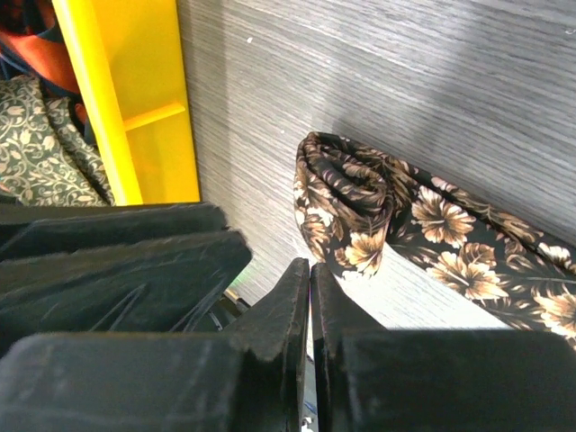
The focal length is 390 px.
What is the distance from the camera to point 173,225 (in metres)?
0.137

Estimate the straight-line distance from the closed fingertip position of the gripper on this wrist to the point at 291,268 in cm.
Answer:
1.8

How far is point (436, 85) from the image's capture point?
134 mm

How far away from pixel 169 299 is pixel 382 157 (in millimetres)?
98

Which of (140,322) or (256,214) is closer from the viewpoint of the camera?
(140,322)

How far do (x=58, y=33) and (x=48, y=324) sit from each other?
166 mm

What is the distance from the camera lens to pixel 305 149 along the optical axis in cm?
16.2

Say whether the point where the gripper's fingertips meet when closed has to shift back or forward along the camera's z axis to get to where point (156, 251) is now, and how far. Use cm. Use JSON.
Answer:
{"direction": "back", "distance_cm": 3.3}

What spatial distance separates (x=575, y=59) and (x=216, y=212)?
0.123m

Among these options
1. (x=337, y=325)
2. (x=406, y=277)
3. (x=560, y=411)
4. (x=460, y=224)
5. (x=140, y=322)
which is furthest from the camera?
(x=406, y=277)

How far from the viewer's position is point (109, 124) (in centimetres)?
19.9

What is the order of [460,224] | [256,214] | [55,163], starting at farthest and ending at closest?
[256,214]
[55,163]
[460,224]

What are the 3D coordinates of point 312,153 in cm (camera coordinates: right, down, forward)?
(1.0, -2.5, 15.8)

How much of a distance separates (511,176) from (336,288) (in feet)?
0.246

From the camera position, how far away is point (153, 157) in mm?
240

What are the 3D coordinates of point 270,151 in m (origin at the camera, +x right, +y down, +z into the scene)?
(-0.009, -0.035, 0.216)

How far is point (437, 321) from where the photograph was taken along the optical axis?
18.8cm

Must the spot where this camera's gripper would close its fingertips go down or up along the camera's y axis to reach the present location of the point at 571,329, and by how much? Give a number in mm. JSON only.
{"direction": "down", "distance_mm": 20}

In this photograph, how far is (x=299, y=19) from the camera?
0.162 meters

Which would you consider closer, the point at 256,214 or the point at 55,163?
the point at 55,163

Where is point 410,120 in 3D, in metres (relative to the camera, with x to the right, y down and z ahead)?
(0.048, -0.037, 0.147)

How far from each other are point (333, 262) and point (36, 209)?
0.105 metres

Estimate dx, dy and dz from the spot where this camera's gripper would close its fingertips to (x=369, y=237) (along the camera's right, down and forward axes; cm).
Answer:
(2.2, -1.2, -0.6)

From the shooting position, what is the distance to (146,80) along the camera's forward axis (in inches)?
8.41

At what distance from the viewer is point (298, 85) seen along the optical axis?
0.179m

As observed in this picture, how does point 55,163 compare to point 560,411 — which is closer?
point 560,411

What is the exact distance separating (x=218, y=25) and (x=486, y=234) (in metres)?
0.159
